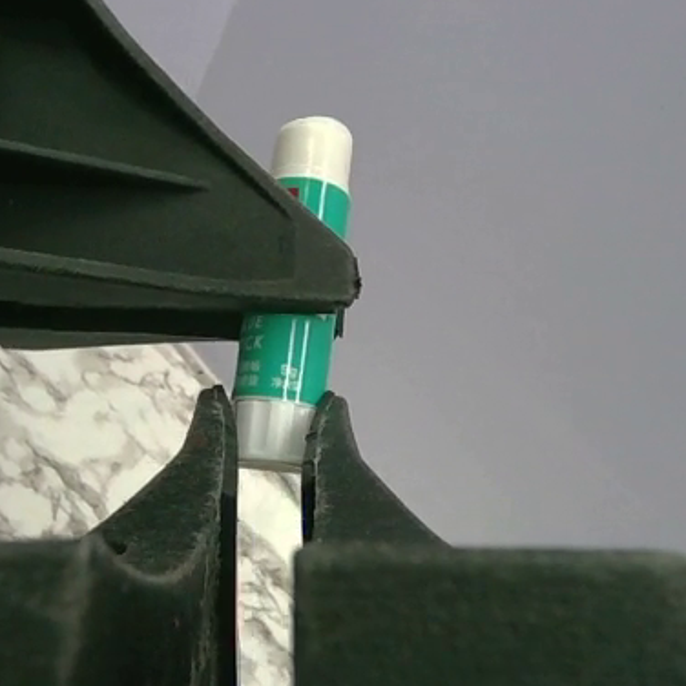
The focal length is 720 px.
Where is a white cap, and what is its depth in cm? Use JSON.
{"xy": [312, 146], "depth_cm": 15.5}
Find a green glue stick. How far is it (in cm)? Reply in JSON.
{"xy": [283, 353], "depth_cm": 14.0}
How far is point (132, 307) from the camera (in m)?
0.141
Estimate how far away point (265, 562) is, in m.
0.643
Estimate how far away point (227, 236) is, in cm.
14.1
